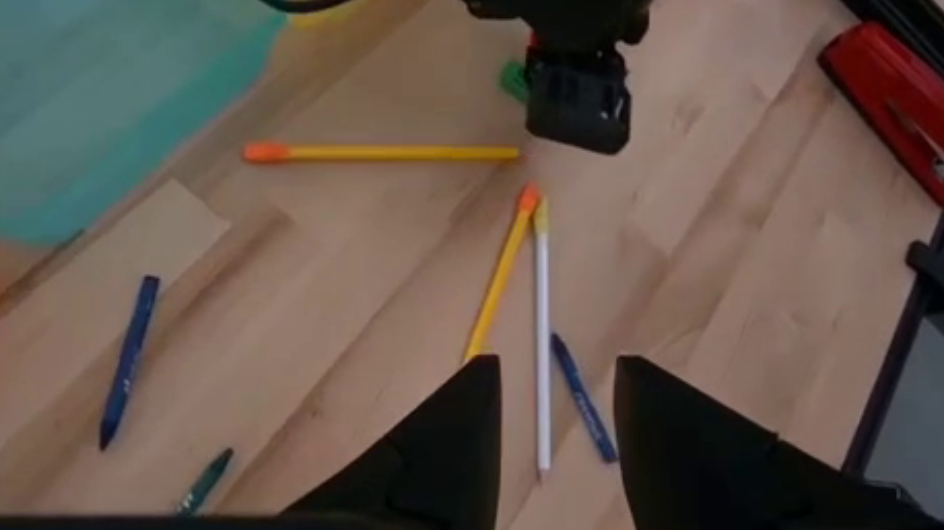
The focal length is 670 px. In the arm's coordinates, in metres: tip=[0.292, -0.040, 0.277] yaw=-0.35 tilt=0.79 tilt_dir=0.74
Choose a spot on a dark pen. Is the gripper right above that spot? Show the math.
Dark pen: at (590, 415)
Spot straight below the gripper: (304, 469)
Error right in the image ~ 0.171 m
Error up in the image ~ 0.035 m
Image right, in the arm's axes = (cos(yaw), sin(yaw)) = (cos(-0.35), sin(-0.35)) = (0.939, -0.343)
Image up, in the arm's axes = (-sin(yaw), cos(yaw)) = (0.343, 0.939)
Move = error right * image right + error up * image up = 0.171 * (0.939, -0.343) + 0.035 * (0.343, 0.939) = (0.173, -0.026) m
Goal = tip + move = (0.292, -0.040) + (0.173, -0.026) = (0.465, -0.066) m
Distance to move = sqrt(0.173**2 + (-0.026)**2) = 0.175 m
Lined up (within 0.02 m)? 0.175 >= 0.02, so no
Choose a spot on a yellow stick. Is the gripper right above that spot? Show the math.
Yellow stick: at (530, 196)
Spot straight below the gripper: (304, 469)
Error right in the image ~ 0.127 m
Error up in the image ~ 0.174 m
Image right, in the arm's axes = (cos(yaw), sin(yaw)) = (cos(-0.35), sin(-0.35)) = (0.939, -0.343)
Image up, in the arm's axes = (-sin(yaw), cos(yaw)) = (0.343, 0.939)
Move = error right * image right + error up * image up = 0.127 * (0.939, -0.343) + 0.174 * (0.343, 0.939) = (0.179, 0.120) m
Goal = tip + move = (0.292, -0.040) + (0.179, 0.120) = (0.471, 0.080) m
Distance to move = sqrt(0.179**2 + 0.120**2) = 0.216 m
Lined up (within 0.02 m)? 0.216 >= 0.02, so no
